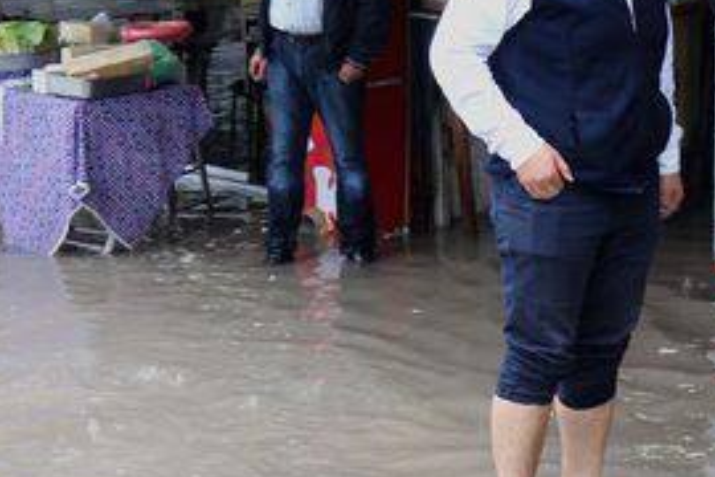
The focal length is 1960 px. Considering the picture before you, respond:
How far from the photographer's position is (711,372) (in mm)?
6584

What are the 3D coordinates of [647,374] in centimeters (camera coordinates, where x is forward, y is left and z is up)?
(660, -97, -45)

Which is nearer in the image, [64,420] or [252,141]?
[64,420]

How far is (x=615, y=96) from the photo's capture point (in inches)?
183

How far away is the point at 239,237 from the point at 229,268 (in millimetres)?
681

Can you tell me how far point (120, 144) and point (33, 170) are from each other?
0.47 meters

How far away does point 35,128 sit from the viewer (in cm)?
878

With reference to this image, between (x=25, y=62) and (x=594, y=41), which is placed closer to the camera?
(x=594, y=41)

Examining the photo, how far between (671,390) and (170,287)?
8.45 ft

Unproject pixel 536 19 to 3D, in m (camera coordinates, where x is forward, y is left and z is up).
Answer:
(4.63, -0.42, 0.52)

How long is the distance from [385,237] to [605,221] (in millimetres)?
4218

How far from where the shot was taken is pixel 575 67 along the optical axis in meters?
4.64

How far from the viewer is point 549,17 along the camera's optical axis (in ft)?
15.2

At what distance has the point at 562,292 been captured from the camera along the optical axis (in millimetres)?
4744

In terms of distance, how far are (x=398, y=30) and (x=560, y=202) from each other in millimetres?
4213

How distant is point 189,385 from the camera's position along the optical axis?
6758 mm

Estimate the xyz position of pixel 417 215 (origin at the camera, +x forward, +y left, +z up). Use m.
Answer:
(9.04, -0.27, 0.10)

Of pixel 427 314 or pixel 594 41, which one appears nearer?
pixel 594 41

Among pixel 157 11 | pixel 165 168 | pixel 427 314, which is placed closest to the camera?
pixel 427 314

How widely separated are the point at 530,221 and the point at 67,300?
372 cm

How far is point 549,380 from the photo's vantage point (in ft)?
15.9

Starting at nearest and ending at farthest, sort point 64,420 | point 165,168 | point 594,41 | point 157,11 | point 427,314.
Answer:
point 594,41 < point 64,420 < point 427,314 < point 165,168 < point 157,11

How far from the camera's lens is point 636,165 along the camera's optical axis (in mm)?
4704
